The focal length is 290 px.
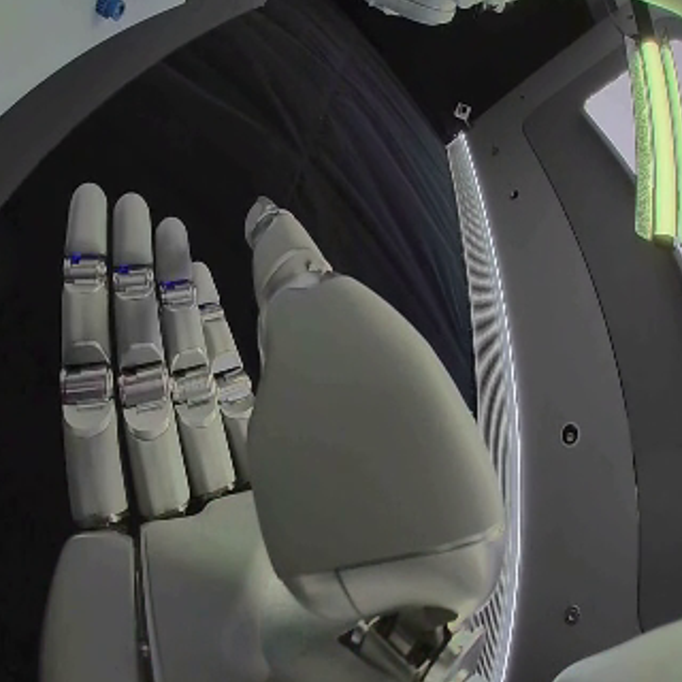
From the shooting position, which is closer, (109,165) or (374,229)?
(109,165)

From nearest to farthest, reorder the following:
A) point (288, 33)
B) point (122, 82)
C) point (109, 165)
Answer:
point (122, 82)
point (109, 165)
point (288, 33)

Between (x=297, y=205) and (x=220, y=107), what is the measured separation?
338mm

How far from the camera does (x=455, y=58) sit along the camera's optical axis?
2.007 m

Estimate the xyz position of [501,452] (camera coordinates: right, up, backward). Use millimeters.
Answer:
(816, -446, -1308)

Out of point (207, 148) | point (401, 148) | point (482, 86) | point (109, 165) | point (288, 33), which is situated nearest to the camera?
point (109, 165)

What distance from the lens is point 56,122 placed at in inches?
5.95

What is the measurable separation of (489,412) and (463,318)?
437mm

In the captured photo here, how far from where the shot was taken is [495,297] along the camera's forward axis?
162.3 cm

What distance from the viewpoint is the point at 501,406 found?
4.577 feet

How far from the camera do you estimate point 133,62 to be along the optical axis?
0.722ft

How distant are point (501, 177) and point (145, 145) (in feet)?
7.371

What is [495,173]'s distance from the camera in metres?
1.928

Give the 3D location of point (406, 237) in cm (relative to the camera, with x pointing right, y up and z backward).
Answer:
(30.8, 37.6, -128.7)

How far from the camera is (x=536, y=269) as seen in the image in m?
1.481

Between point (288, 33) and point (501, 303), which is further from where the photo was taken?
point (501, 303)

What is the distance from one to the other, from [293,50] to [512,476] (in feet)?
6.278

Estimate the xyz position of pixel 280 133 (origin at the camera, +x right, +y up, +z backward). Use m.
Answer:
(-0.184, 0.552, -0.833)

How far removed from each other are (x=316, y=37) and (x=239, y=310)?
1404 mm

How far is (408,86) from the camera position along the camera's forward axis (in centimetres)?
219.1

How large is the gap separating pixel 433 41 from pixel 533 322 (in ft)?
6.729

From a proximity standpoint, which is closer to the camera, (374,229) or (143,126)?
(143,126)

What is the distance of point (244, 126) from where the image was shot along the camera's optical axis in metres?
0.728
